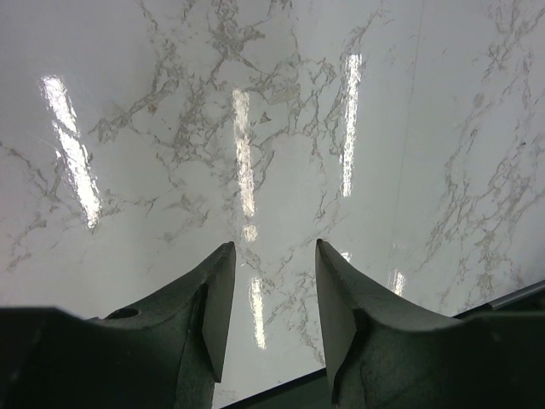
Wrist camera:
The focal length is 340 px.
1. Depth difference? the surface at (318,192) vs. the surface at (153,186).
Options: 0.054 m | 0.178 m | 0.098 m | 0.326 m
0.054 m
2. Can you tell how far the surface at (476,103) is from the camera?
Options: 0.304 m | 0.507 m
0.304 m
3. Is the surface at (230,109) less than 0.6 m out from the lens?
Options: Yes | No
Yes
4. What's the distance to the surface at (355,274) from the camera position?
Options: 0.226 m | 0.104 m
0.104 m
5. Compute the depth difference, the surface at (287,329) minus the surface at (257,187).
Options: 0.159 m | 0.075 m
0.075 m
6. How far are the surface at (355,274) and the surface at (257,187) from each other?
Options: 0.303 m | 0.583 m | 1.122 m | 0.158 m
0.158 m
